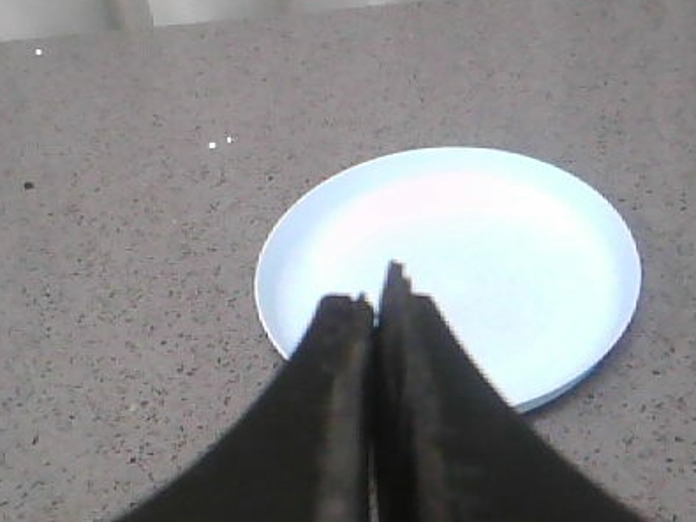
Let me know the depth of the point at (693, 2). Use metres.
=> 0.619 metres
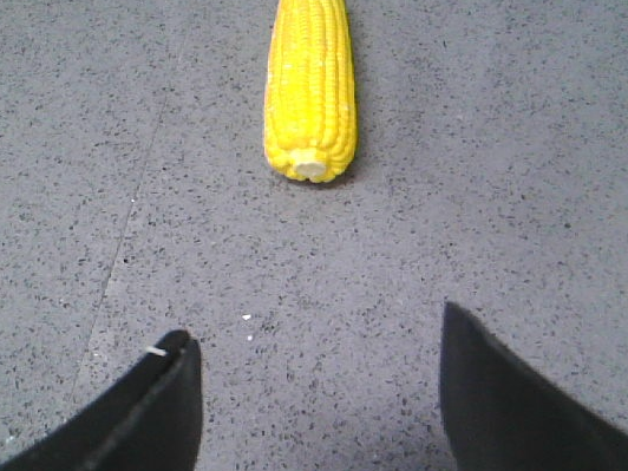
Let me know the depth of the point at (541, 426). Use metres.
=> 0.078 metres
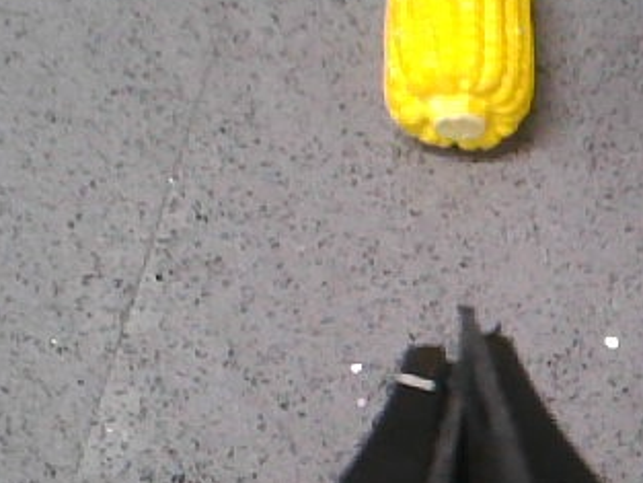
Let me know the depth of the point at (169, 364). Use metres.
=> 0.318 metres
